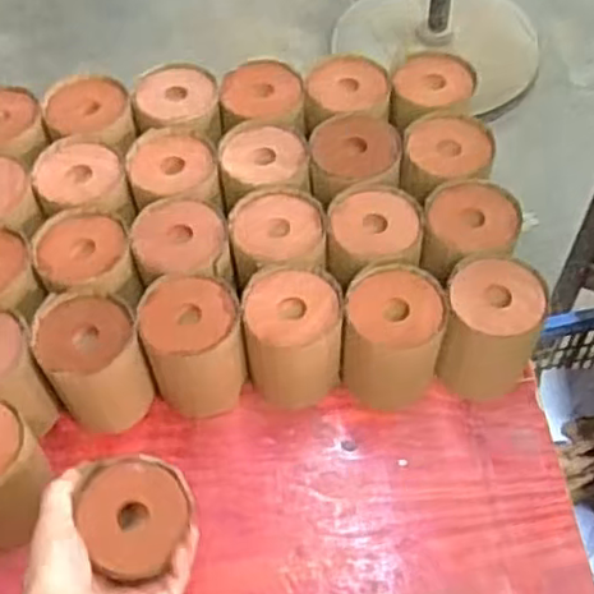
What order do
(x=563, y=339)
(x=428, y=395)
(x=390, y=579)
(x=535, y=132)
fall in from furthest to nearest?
(x=535, y=132)
(x=563, y=339)
(x=428, y=395)
(x=390, y=579)

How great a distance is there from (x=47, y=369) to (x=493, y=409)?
0.38m

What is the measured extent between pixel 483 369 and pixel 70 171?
0.41 meters

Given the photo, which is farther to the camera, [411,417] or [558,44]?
[558,44]

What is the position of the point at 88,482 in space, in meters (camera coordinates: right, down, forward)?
(-0.146, 0.130, 0.575)

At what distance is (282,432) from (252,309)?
120 mm

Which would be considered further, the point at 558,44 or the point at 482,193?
the point at 558,44

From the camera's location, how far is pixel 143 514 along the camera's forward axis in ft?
1.90

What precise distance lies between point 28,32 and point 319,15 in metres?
0.60

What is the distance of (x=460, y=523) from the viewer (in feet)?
2.25

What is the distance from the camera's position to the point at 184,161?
77.3cm

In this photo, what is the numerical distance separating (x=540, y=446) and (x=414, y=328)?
167mm

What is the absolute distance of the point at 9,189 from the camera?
29.85 inches

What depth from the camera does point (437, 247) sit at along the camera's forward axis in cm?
72.1

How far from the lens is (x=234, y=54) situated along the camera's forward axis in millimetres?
1589

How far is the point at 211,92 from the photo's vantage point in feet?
2.67

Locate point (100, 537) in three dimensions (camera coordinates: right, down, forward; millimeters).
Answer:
(-137, 167, 566)

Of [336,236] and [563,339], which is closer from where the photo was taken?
[336,236]

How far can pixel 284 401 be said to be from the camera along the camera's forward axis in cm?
71.5

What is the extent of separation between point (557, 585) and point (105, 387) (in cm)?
39.8

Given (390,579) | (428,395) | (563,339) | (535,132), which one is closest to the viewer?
(390,579)

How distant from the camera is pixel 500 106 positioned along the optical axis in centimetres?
152.3

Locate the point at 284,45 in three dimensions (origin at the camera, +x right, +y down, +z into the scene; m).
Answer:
(-0.023, -0.460, 1.536)
